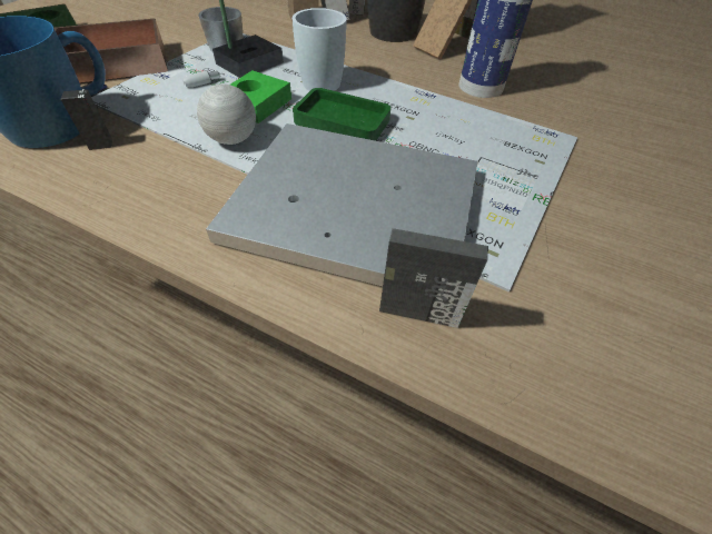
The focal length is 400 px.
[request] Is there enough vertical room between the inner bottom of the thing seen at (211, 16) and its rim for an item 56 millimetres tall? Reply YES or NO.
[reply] NO.
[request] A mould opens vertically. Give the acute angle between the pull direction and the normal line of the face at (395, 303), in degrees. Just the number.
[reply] 90
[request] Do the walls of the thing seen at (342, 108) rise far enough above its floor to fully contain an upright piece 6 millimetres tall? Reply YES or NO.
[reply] YES.
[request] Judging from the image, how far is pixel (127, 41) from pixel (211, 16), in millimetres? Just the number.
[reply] 121
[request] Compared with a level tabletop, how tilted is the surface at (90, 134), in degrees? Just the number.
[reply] 90
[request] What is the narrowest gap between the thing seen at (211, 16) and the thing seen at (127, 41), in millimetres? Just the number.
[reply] 56
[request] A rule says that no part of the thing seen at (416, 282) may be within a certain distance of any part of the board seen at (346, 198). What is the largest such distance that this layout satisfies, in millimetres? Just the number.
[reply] 7
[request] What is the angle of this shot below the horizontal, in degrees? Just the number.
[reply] 51
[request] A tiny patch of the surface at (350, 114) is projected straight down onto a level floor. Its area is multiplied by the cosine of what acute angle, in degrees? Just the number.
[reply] 0
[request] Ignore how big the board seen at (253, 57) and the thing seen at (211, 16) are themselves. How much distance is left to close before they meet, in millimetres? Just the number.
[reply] 8
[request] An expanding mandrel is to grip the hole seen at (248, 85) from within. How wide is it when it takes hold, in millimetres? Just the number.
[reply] 28
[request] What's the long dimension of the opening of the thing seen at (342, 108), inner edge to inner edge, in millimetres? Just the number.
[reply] 90
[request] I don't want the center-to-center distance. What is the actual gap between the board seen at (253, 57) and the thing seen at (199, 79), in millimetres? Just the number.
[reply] 20
